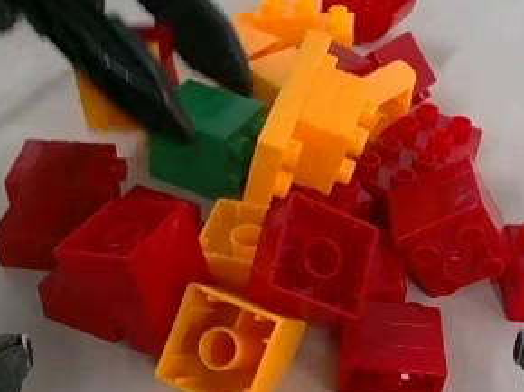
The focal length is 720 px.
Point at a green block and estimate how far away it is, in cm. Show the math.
Pixel: (210, 167)
Endpoints: (188, 189), (221, 89)
Apparent span = sqrt((221 - 188)**2 + (189 - 89)**2) = 105 px
True span ~ 4.0 cm
Depth = focal length * true span / apparent span = 720 * 4.0 / 105 = 27.4 cm
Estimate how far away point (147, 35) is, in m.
0.259
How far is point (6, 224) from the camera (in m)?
0.239
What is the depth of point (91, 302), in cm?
21.3
